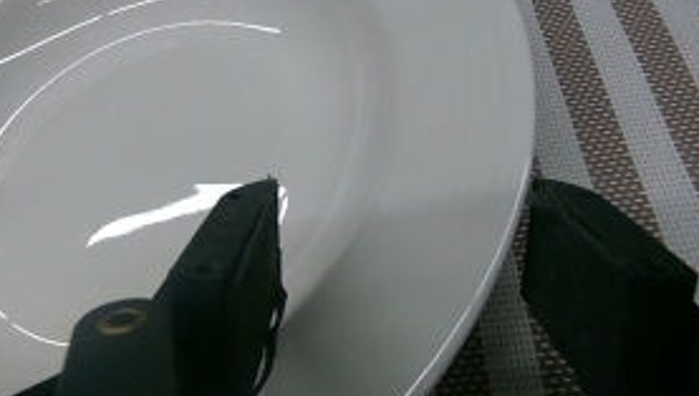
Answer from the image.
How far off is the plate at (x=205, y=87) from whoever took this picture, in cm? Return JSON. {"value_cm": 17}
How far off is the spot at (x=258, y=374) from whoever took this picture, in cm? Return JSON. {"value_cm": 8}
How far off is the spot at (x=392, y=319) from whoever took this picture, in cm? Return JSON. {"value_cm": 8}
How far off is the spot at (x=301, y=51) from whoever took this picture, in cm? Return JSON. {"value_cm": 16}
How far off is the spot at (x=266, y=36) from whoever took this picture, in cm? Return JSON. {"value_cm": 17}
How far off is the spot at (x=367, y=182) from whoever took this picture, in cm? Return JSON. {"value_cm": 10}
